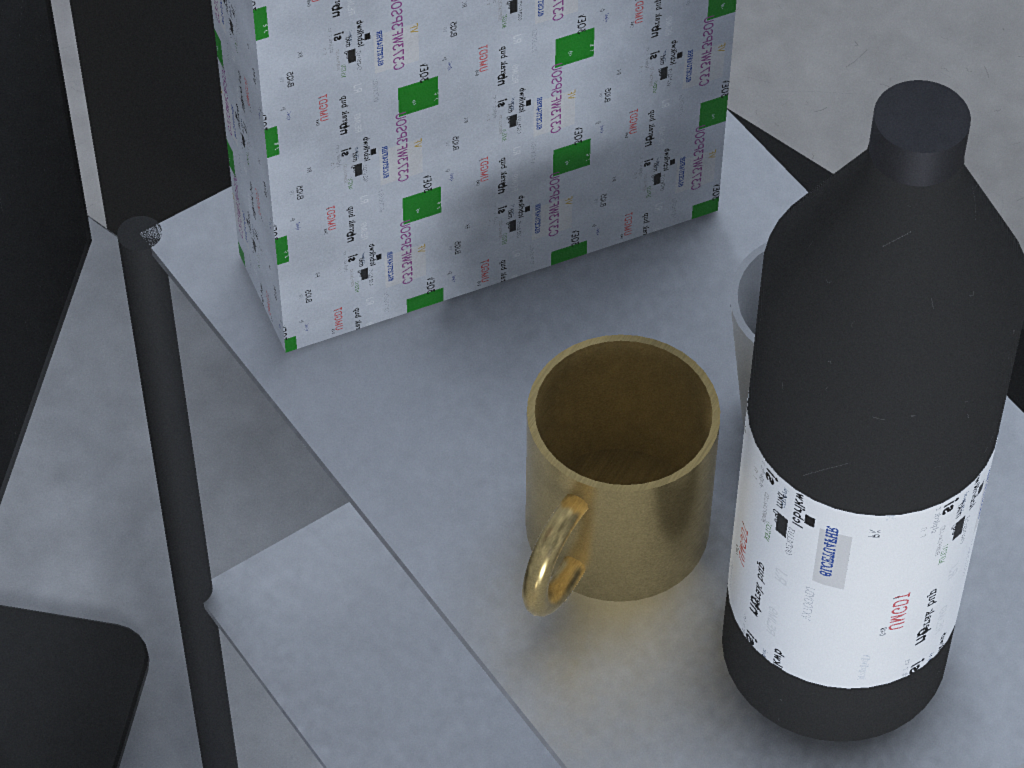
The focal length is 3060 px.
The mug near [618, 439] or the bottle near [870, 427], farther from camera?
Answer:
the mug
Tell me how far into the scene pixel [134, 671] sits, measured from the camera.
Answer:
1.84 meters
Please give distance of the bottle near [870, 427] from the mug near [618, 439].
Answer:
0.25 meters
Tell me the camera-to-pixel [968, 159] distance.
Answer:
3.17 meters
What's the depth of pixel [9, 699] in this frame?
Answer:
1.83 meters
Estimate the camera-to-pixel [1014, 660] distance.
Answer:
1.19 meters
